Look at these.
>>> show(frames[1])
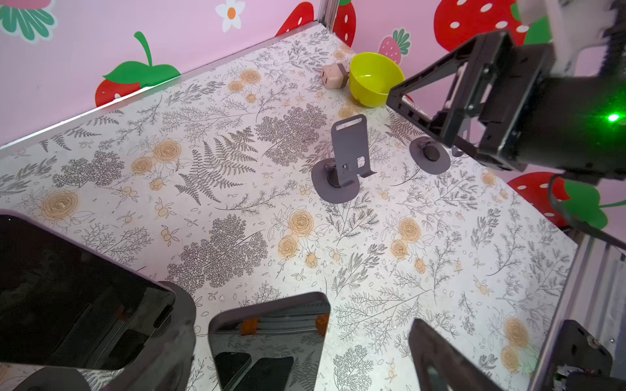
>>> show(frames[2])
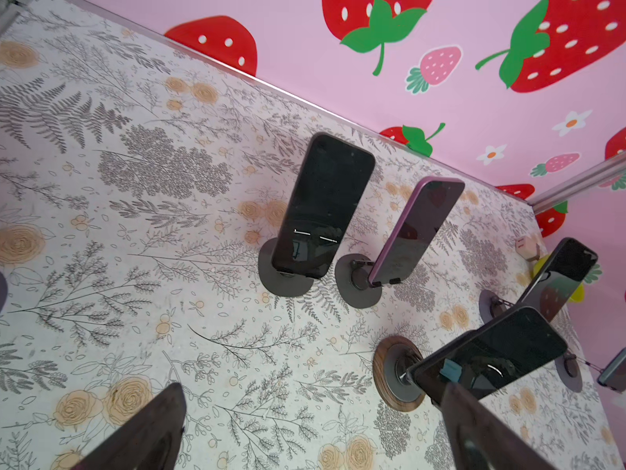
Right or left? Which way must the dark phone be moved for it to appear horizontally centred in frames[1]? right
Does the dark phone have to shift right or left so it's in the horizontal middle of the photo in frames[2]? left
